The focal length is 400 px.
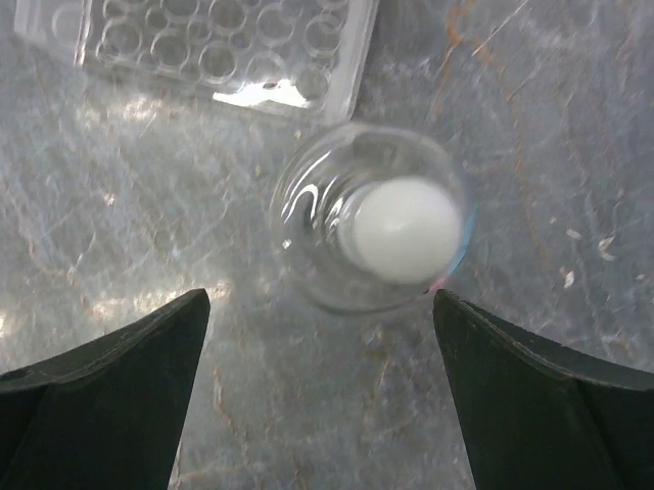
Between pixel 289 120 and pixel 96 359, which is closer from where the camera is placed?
pixel 96 359

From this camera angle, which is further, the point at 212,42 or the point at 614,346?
the point at 614,346

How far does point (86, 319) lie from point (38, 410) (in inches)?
6.12

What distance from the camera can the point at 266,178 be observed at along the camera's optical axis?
0.633ft

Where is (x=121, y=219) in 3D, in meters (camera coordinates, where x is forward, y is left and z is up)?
(0.193, 0.099, 0.013)

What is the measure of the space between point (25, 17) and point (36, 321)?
14.3cm

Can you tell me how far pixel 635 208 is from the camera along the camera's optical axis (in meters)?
0.200

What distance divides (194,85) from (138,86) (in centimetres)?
2.6

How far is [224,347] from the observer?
202 mm

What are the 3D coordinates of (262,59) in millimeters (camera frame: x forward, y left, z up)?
(183, 29, 86)

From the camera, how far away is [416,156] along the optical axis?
0.194 metres

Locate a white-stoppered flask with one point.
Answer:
(399, 230)

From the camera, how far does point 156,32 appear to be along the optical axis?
0.182 meters

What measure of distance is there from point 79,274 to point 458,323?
17.8 centimetres

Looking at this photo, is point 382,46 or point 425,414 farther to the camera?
point 425,414

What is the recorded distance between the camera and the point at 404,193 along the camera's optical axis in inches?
3.78

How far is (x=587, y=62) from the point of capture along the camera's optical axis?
0.628 feet

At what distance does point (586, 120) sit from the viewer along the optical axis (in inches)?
7.65
